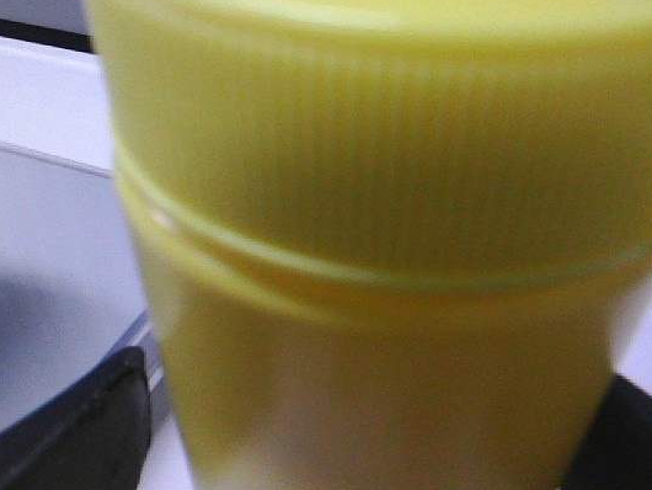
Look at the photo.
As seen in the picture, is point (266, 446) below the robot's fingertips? Yes
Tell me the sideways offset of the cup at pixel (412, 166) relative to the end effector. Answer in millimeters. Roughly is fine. Right: 11mm
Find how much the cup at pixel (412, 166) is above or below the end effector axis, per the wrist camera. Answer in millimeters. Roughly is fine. Up: 38mm
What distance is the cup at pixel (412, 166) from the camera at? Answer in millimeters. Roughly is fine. 126mm
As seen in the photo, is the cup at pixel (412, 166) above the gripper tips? Yes
